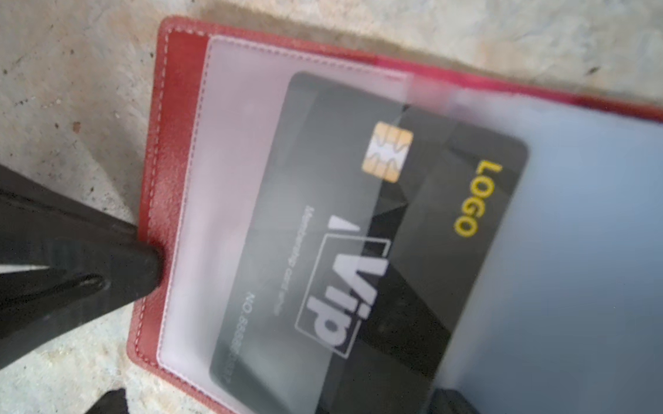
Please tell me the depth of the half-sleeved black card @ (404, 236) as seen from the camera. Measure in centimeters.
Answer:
9.4 cm.
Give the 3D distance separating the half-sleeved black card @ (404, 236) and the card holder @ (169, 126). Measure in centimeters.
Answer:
7.0 cm.
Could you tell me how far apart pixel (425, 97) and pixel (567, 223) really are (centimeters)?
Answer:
3.8 cm.
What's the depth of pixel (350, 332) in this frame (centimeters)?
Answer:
10.0 cm.
